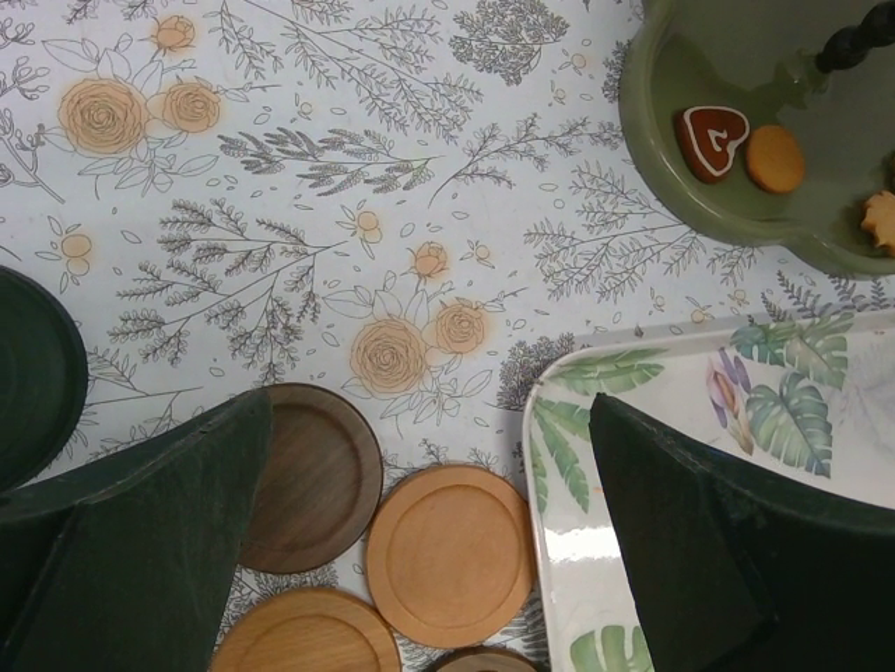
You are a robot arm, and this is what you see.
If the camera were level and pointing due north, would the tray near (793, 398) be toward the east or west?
east
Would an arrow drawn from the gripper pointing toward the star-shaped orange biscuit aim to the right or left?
right
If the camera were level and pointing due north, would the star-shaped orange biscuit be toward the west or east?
east
